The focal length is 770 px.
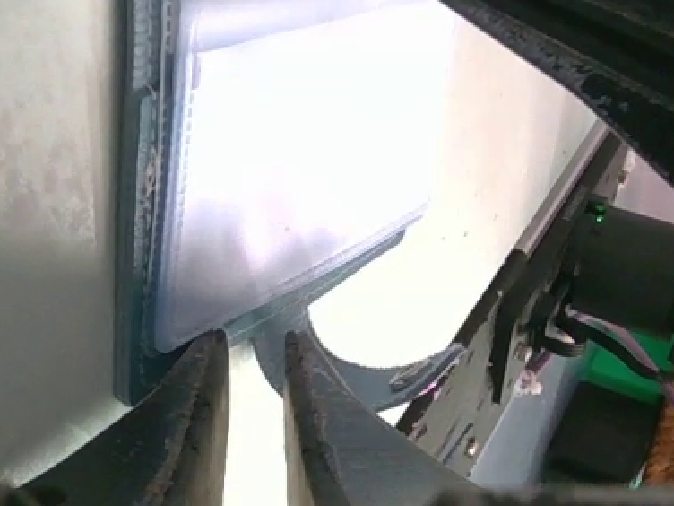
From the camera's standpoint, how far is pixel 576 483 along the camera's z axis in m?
0.768

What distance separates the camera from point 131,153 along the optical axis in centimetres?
11.3

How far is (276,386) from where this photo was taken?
18.6cm

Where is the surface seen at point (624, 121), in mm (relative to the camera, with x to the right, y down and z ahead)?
(41, -19, 115)

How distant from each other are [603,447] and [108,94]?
0.741 meters

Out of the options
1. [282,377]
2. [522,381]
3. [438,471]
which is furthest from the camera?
[522,381]

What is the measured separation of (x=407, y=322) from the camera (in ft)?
0.868

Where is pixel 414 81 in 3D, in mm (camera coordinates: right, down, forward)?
(19, -44, 199)

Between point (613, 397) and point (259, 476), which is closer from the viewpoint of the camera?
point (259, 476)

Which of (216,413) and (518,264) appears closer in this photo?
(216,413)

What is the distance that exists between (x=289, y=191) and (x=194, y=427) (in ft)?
0.242

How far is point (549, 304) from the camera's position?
1.351ft

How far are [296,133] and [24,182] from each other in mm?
67

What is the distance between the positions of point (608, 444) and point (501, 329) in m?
0.448

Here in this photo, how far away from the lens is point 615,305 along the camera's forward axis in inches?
16.79

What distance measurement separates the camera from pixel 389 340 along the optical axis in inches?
10.08

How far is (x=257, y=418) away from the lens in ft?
0.605
